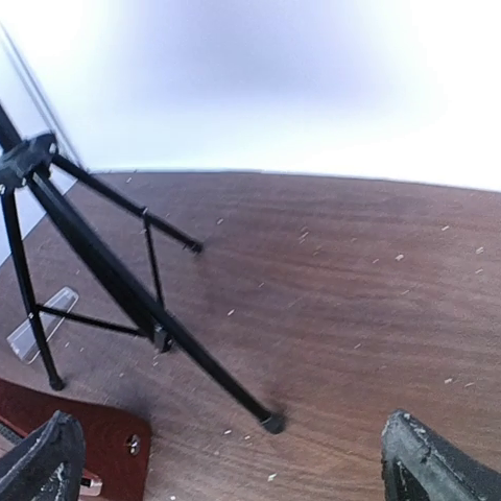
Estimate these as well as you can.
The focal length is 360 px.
<question>how much the gripper must go left-right, up-down and front-back for touching the stand at <26, 161> in cm?</question>
<answer>left: 14.0 cm, up: 5.6 cm, forward: 15.8 cm</answer>
<question>how much the gripper must go left-right, up-down and front-back for touching the tripod leg at <9, 213> in cm?</question>
<answer>left: 17.6 cm, up: 1.3 cm, forward: 17.6 cm</answer>
